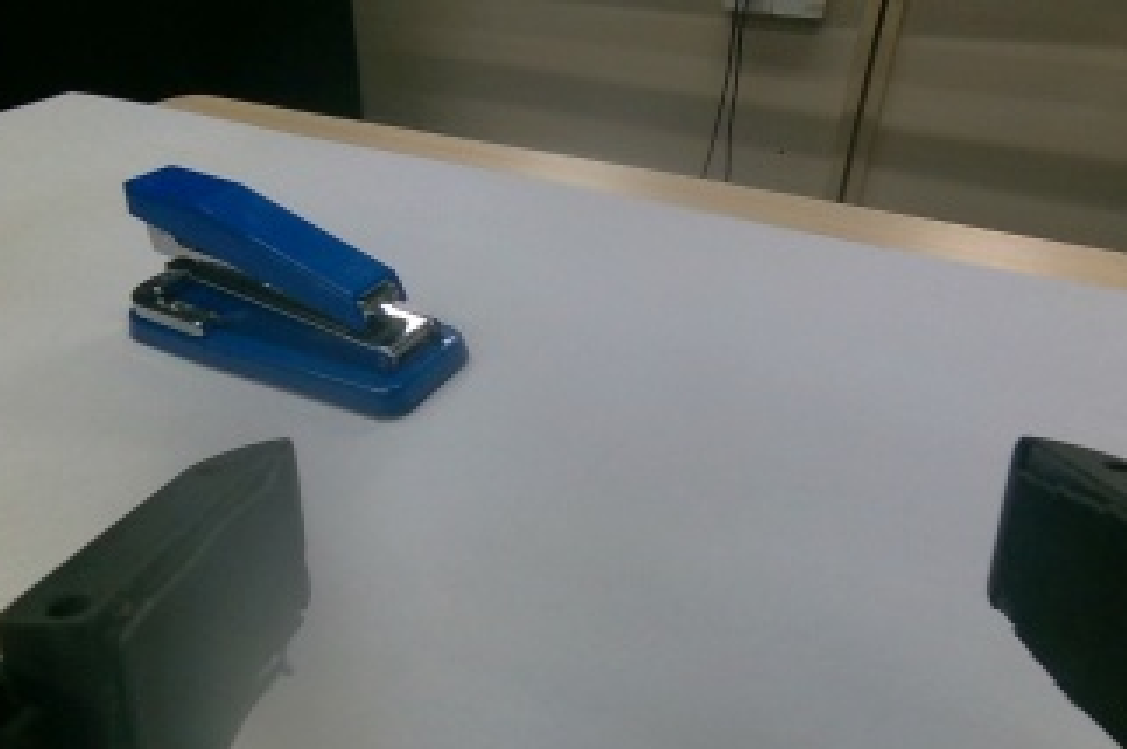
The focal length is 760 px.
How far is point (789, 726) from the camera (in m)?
0.167
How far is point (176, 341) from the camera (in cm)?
27.9
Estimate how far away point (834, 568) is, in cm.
20.3
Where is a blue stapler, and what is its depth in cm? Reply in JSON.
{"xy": [274, 306], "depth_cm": 27.0}
